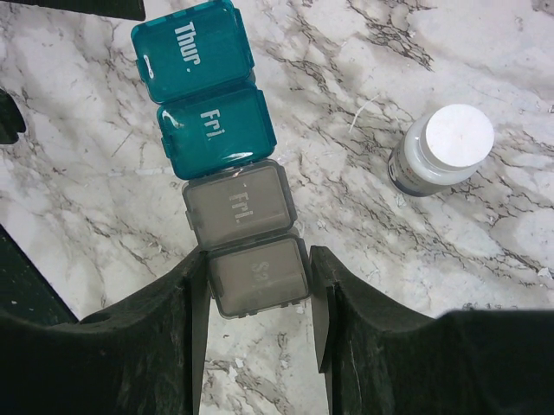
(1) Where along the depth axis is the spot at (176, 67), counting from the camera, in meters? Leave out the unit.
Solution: 0.120
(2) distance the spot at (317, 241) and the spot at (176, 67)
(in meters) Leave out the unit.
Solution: 0.195
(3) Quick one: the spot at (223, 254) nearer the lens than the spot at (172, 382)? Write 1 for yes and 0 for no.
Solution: 0
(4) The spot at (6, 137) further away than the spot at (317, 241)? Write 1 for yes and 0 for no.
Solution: 0
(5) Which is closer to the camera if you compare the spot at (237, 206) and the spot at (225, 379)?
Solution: spot at (237, 206)
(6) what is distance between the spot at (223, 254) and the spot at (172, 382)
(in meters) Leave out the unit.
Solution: 0.053
